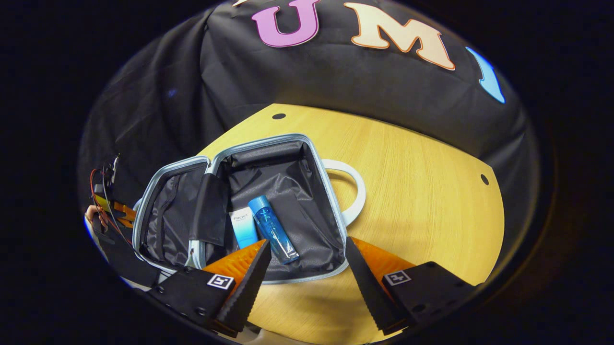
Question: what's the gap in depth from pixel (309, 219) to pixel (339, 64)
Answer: approx. 12.6 centimetres

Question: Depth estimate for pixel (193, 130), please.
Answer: approx. 76.0 centimetres

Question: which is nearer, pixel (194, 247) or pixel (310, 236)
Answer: pixel (194, 247)

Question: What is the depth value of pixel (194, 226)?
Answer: approx. 18.2 centimetres

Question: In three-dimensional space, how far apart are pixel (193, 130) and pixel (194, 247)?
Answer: approx. 95.9 centimetres

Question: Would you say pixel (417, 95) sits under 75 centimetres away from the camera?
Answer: yes

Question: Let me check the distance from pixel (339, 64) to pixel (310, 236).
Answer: approx. 58.5 centimetres

